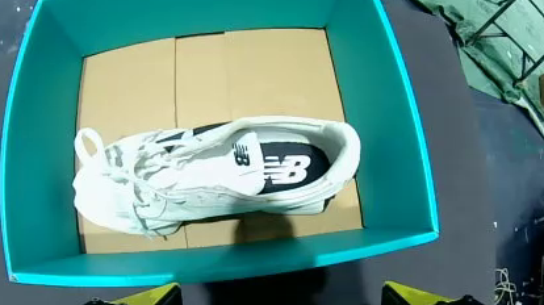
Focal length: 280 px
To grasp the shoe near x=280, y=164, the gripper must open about 75 mm.
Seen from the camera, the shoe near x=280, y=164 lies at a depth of 275 mm.
